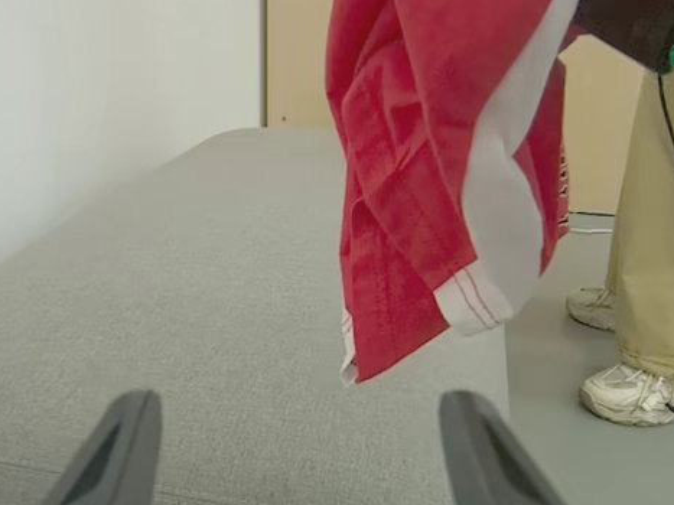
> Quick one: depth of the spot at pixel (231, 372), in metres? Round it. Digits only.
0.52
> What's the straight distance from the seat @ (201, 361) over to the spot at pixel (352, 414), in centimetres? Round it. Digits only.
13
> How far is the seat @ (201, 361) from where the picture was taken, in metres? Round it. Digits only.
0.53
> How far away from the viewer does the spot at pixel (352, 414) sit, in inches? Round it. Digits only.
19
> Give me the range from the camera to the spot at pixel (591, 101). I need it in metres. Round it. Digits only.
2.07
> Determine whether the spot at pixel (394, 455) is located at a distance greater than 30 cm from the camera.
yes
